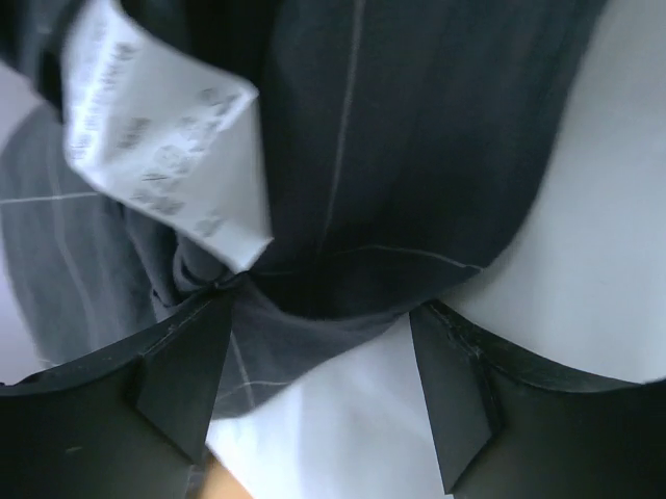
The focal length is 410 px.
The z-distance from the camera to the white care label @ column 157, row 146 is 90 millimeters.
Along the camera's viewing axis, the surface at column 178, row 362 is 102 millimeters out.
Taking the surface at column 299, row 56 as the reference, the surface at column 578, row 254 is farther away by 26 millimeters.
